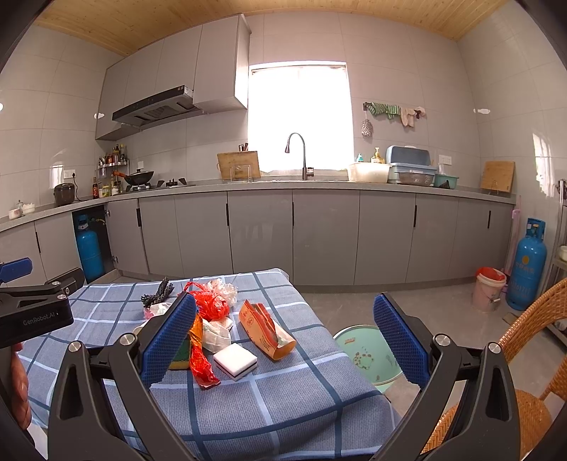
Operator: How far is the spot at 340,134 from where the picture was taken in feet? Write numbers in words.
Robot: six feet
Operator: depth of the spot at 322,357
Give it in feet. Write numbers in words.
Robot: one foot
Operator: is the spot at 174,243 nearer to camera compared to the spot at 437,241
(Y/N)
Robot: N
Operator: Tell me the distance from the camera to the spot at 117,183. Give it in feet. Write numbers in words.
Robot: six feet
